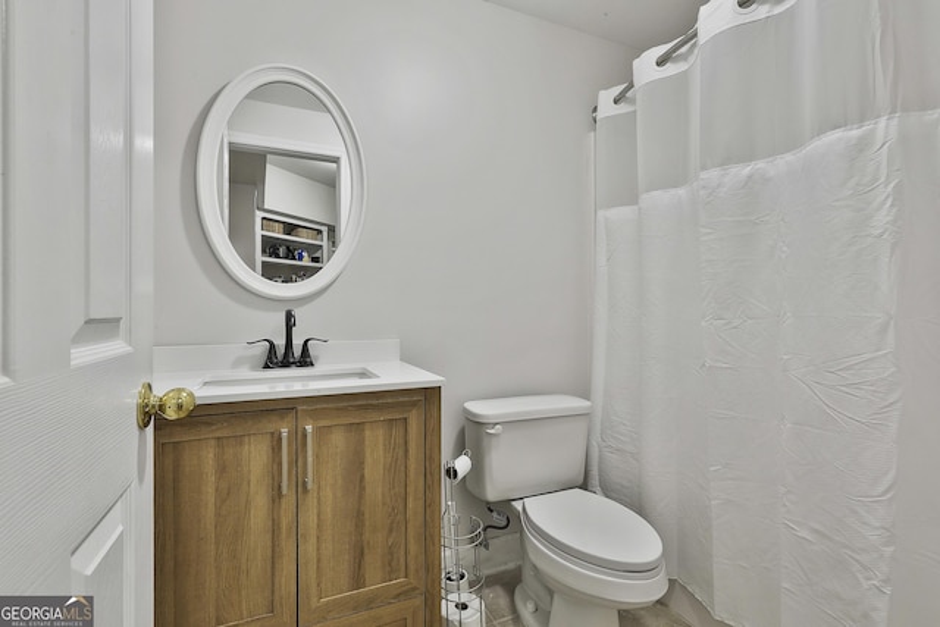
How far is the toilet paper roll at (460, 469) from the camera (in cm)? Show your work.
Edge pixels: (445, 476), (471, 461)
True size ≈ 10.4 cm
Size in the image = sqrt((471 - 445)^2 + (476 - 461)^2) = 30 px
Focal length ≈ 440 px
Depth = focal length * true size / size in the image = 440 * 10.4 / 30 = 152.5 cm
